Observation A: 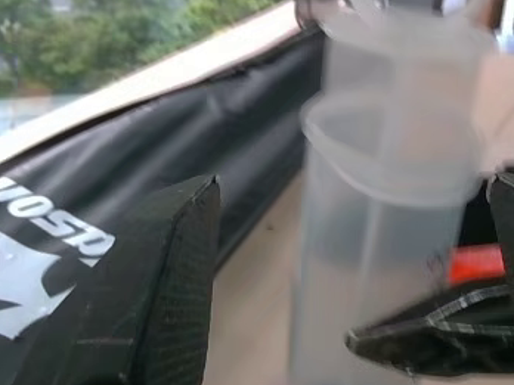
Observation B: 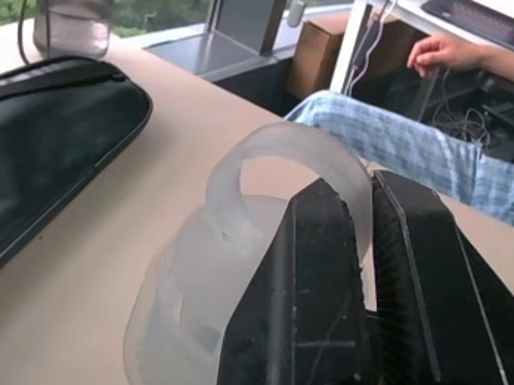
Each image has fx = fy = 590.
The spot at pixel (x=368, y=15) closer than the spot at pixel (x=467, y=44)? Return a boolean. False
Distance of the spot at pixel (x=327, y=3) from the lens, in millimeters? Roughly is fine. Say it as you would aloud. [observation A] Six hundred seventy-four millimetres
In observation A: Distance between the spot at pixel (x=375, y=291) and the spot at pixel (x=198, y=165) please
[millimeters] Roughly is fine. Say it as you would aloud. Three hundred forty-one millimetres
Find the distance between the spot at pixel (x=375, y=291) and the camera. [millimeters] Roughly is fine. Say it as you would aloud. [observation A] One hundred forty-two millimetres
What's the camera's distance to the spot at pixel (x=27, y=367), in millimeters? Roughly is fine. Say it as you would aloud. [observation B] Two hundred eighty-nine millimetres
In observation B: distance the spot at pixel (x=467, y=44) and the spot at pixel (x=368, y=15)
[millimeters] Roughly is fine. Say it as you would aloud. Two hundred seventy millimetres
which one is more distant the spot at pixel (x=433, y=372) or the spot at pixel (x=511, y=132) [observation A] The spot at pixel (x=511, y=132)
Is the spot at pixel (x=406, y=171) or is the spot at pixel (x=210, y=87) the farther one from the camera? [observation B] The spot at pixel (x=406, y=171)
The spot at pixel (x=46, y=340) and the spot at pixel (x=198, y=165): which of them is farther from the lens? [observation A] The spot at pixel (x=198, y=165)
